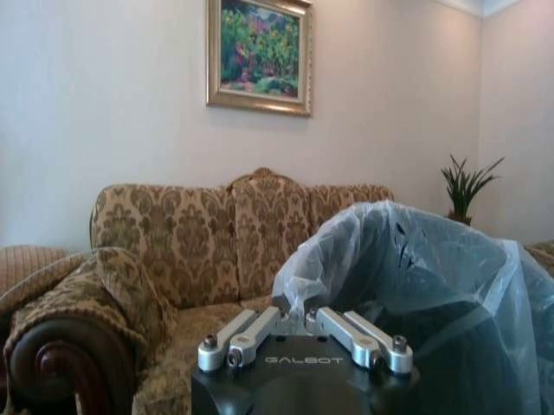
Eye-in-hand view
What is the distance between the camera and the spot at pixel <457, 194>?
about 2.66 m
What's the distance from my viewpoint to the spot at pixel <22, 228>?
about 1.54 m
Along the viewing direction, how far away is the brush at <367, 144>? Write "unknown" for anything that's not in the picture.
unknown
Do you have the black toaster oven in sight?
no
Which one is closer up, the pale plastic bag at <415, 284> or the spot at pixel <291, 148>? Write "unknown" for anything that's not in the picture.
the pale plastic bag at <415, 284>
